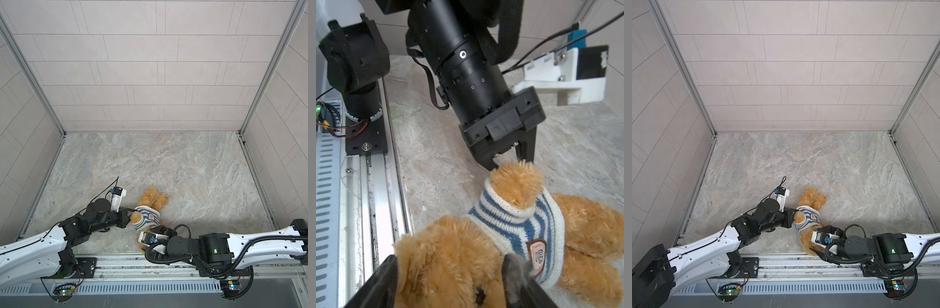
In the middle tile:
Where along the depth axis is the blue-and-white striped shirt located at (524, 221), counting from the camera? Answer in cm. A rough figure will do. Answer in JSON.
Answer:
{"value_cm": 16}
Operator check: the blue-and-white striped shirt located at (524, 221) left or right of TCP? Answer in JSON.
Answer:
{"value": "right"}
